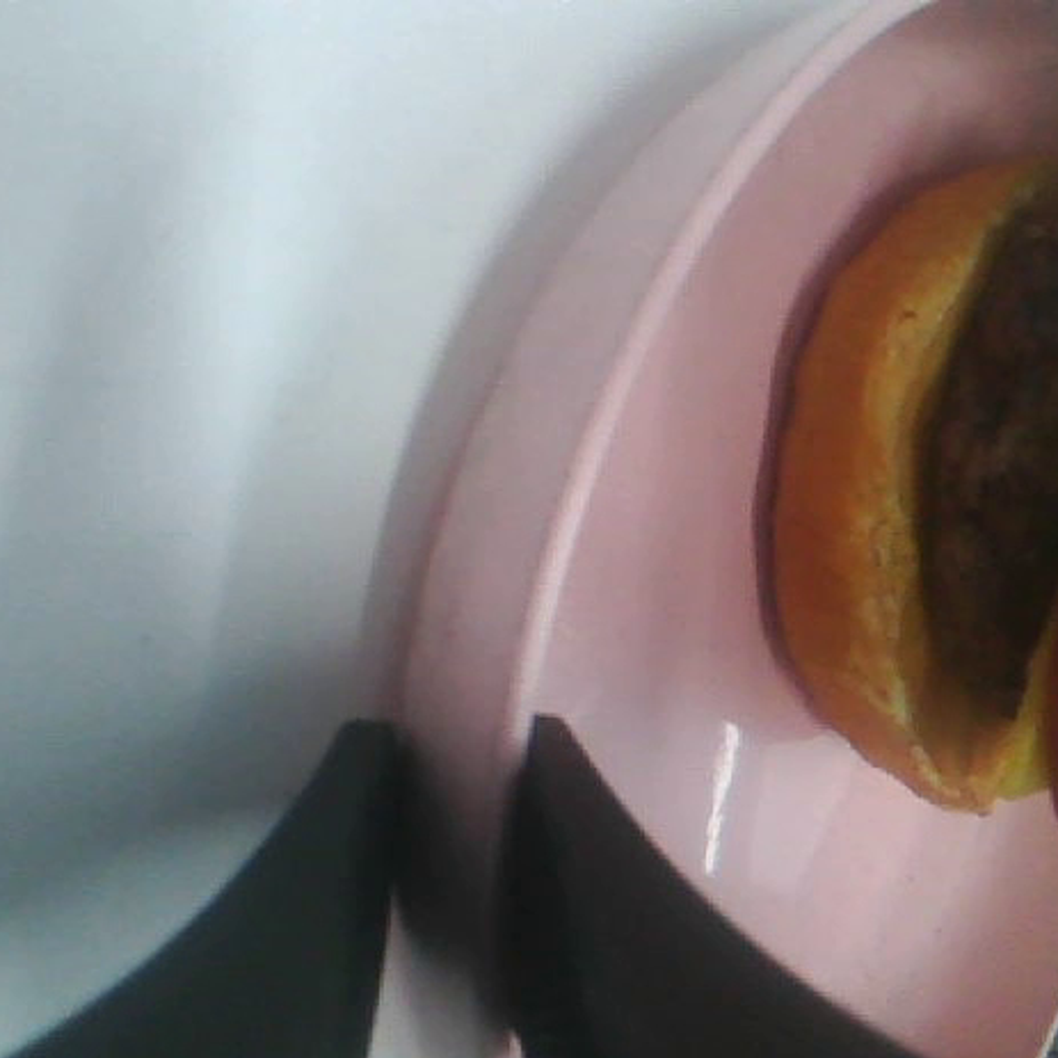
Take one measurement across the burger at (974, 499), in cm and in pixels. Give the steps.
Physical span: about 9.2 cm
Edge pixels: (974, 170), (974, 810)
Span in the image = 810 - 170 = 640 px
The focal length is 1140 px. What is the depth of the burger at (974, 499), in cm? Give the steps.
Depth = focal length * physical span / span in the image = 1140 * 9.2 / 640 = 16.4 cm
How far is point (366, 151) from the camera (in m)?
0.122
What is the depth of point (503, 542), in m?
0.112
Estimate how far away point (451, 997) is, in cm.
11.1
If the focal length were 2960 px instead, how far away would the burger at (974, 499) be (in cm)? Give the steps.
Depth = focal length * physical span / span in the image = 2960 * 9.2 / 640 = 42.5 cm
